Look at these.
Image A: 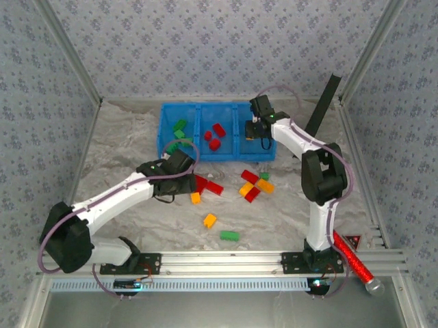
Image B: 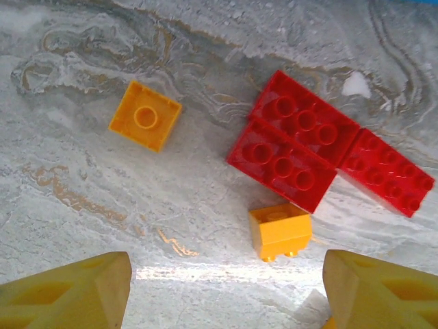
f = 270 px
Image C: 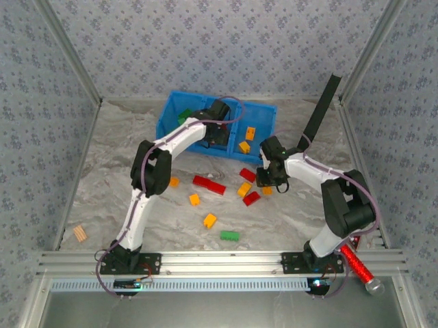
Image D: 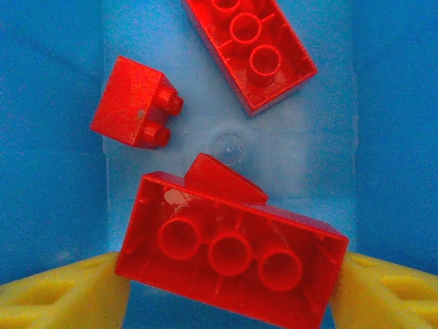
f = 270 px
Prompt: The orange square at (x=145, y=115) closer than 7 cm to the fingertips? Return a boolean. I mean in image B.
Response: False

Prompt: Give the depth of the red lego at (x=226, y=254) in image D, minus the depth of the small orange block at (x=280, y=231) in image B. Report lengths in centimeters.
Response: -7.8 cm.

